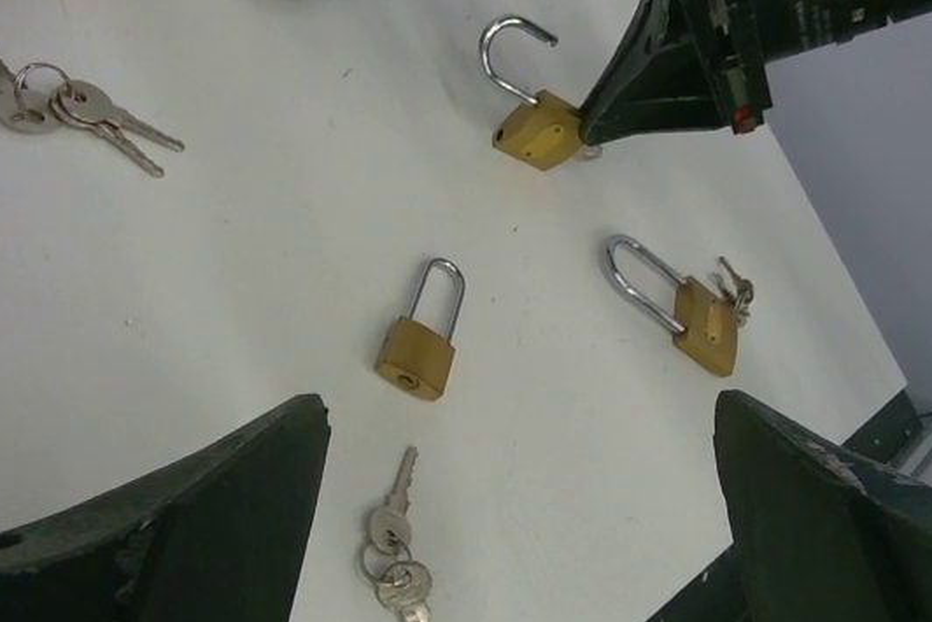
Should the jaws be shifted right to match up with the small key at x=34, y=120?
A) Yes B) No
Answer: B) No
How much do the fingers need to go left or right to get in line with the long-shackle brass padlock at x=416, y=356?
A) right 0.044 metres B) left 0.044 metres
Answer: B) left 0.044 metres
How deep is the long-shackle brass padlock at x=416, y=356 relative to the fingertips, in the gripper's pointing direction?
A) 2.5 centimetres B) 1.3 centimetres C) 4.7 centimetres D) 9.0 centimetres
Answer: D) 9.0 centimetres
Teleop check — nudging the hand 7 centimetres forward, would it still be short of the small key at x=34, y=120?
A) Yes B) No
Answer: A) Yes
